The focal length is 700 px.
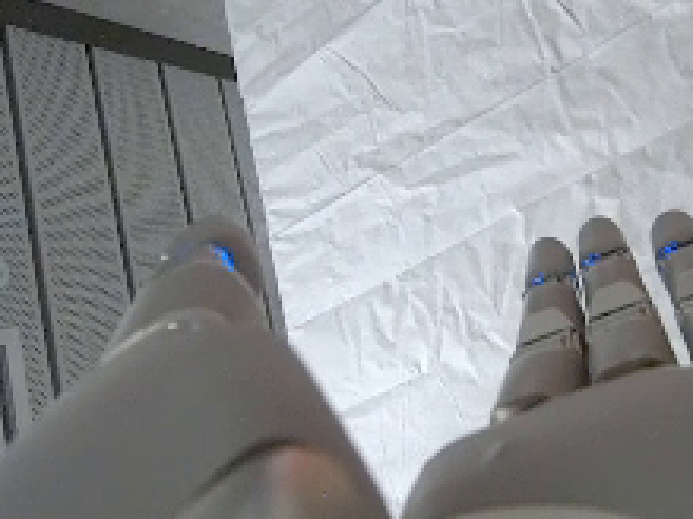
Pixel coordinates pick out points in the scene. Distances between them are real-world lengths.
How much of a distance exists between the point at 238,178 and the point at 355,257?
48.19 inches

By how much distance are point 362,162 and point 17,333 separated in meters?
0.919

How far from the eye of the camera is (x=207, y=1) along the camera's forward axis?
76.91 inches

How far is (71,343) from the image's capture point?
162.2cm

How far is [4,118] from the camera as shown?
5.458ft

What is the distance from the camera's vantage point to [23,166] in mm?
1661

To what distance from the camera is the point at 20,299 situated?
1.576 meters

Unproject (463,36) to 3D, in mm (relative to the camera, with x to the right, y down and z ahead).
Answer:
(150, -258, 852)

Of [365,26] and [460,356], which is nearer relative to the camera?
[460,356]

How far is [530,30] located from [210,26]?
1465 millimetres

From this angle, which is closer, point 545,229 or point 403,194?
point 545,229

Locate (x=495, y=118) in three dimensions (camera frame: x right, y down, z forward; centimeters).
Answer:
(18.4, -15.7, 82.4)

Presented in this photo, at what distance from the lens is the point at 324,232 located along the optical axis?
989mm

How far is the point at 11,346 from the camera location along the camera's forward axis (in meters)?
1.537

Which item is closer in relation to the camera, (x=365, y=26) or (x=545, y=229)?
(x=545, y=229)

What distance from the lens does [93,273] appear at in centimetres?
170.8

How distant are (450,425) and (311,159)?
389 millimetres

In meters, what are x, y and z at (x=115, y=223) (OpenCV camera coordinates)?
(-0.516, -0.086, 1.781)

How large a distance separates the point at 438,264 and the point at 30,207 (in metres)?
1.091

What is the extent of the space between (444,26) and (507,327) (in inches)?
14.10

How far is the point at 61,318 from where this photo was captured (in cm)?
162.5
